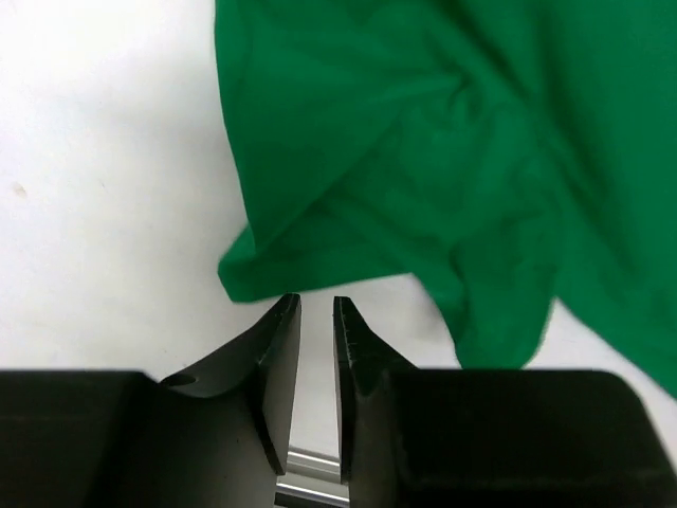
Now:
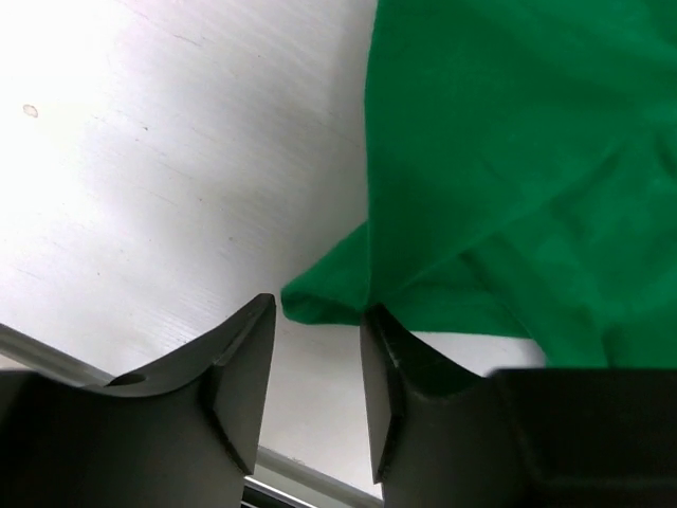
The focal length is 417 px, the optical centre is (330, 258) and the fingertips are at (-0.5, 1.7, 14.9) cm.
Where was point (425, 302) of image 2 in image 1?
[329, 260]
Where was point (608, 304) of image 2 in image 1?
[447, 227]
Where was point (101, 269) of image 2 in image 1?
[90, 305]
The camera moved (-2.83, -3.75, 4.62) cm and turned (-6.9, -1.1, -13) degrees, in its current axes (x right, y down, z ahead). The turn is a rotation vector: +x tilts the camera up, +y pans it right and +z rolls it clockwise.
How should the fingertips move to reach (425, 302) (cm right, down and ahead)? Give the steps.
Match in image 1: (329, 260)
Lens distortion: small
Corrected for the turn = (329, 260) rotated by (6.9, 1.1, 13) degrees = (342, 211)
Shift in y = 211 − 302 = -91 px
Pixels from centre = 211 − 258 = -47 px
Depth = (focal length × move down − pixels from centre × move ahead) / shift = (417 × (-3.75) − (-47) × 4.62) / (-91) = (-1563.75 − (-217.14)) / (-91) = -1346.61 / (-91) = 14.8 cm
Right of the camera = (x − centre x) × depth / focal length = (425 − 330) × 14.8 / 417 = 3.4 cm
Down from the camera = (y − centre y) × depth / focal length = (302 − 258) × 14.8 / 417 = 1.6 cm
From the fingertips = (right, down, depth) − fingertips = (3.4, 1.6, 14.8) − (-0.5, 1.7, 14.9) = (3.9, -0.1, -0.1) cm
Would closing now pinch that exact spot? maybe
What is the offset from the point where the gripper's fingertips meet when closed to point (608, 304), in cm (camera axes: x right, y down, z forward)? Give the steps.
Match in image 1: (447, 227)
Lens distortion: small
Corrected for the turn = (447, 227) rotated by (6.9, 1.1, 13) degrees = (467, 205)
Shift in x = 467 − 608 = -141 px
Pixels from centre = 467 − 330 = 137 px
Depth = (focal length × move right − pixels from centre × move ahead) / shift = (417 × (-2.83) − 137 × 4.62) / (-141) = (-1180.11 − 632.94) / (-141) = -1813.05 / (-141) = 12.9 cm
Right of the camera ≈ 8.8 cm
Down from the camera ≈ 1.4 cm
From the fingertips = (right, down, depth) − fingertips = (8.8, 1.4, 12.9) − (-0.5, 1.7, 14.9) = (9.3, -0.3, -2.0) cm
Would closing now pinch that exact spot? no
